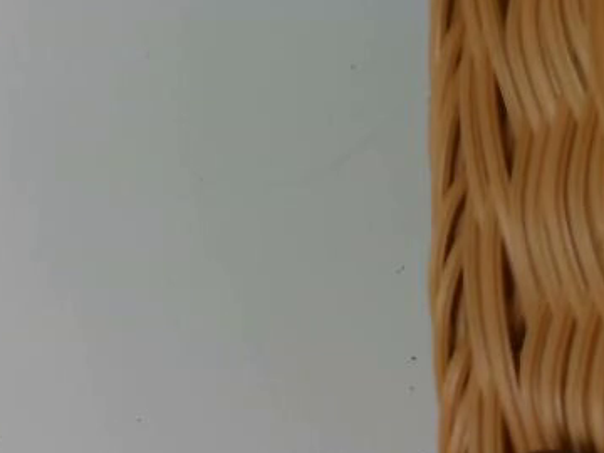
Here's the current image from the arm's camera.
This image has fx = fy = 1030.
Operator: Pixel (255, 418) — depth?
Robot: It's about 280 millimetres away.
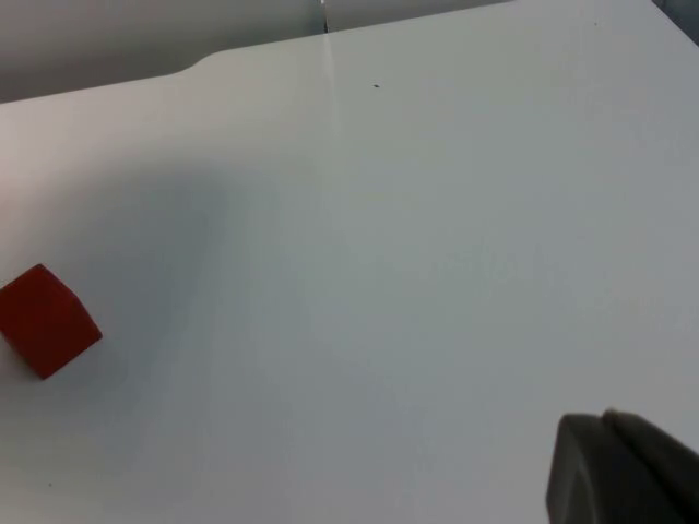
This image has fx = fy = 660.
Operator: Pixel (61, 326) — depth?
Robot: It's about 461 millimetres away.
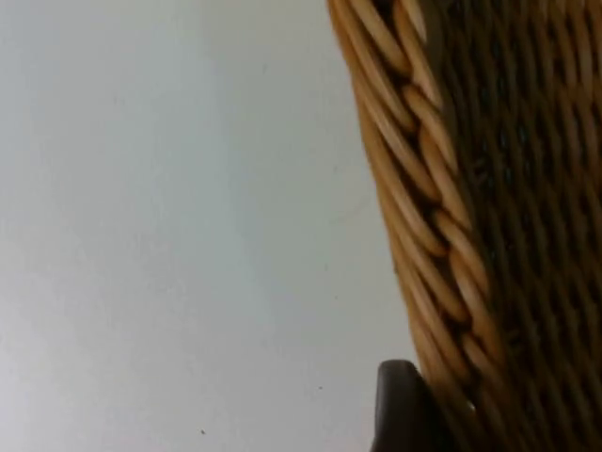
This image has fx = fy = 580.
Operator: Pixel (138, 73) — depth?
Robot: It's about 173 millimetres away.
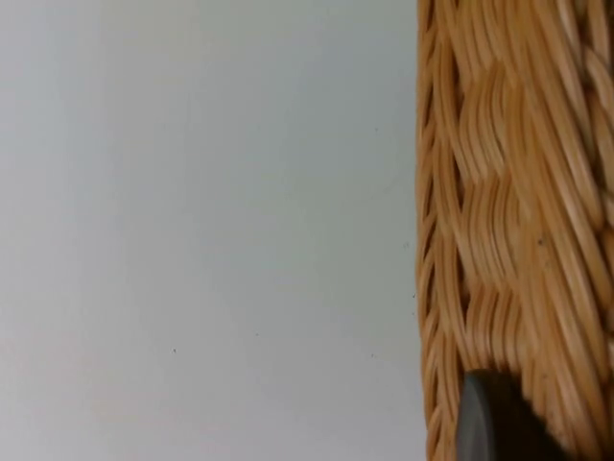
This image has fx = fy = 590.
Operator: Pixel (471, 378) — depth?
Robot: It's about 111 millimetres away.
